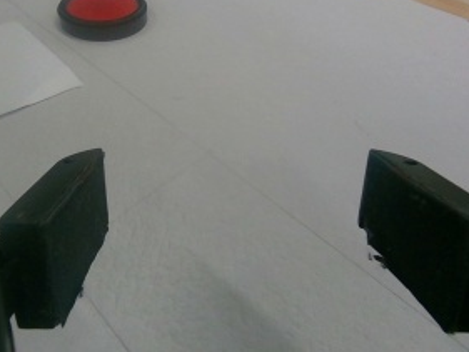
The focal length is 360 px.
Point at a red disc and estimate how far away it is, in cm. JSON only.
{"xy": [104, 5], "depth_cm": 28.4}
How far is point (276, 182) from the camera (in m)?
0.188
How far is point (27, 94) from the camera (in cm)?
22.5
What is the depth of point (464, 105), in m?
0.241
